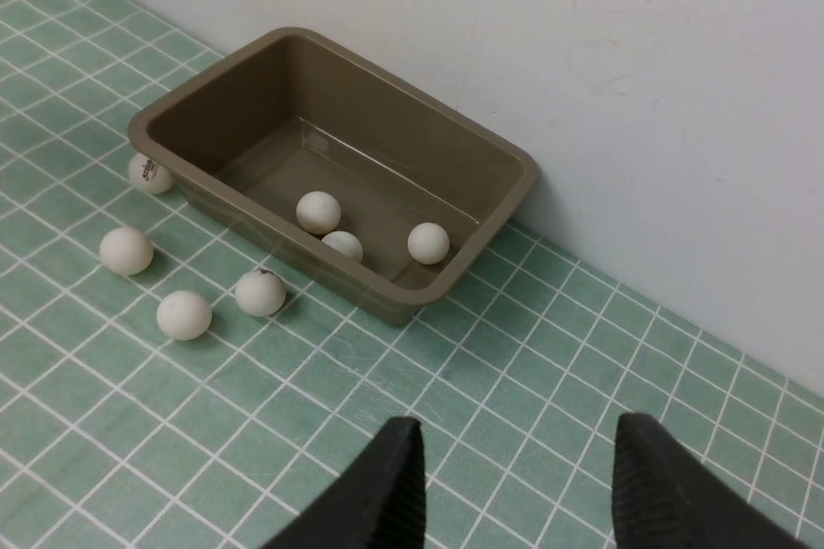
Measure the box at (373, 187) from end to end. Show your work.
True span ≈ 30.3 cm
Edge pixels: (190, 80), (481, 251)
Span in pixels = √((481 - 190)² + (251 - 80)²) = 338 px
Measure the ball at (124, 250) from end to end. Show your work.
True span ≈ 4.0 cm
Edge pixels: (107, 233), (143, 269)
Span in pixels = √((143 - 107)² + (269 - 233)²) = 51 px
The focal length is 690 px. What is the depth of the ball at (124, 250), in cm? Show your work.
Depth = focal length × true span / span in pixels = 690 × 4.0 / 51 = 54.1 cm
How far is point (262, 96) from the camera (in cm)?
68.9
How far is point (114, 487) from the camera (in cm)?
48.7
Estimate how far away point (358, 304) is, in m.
0.612
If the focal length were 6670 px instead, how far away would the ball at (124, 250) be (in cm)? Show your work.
Depth = focal length × true span / span in pixels = 6670 × 4.0 / 51 = 523.1 cm
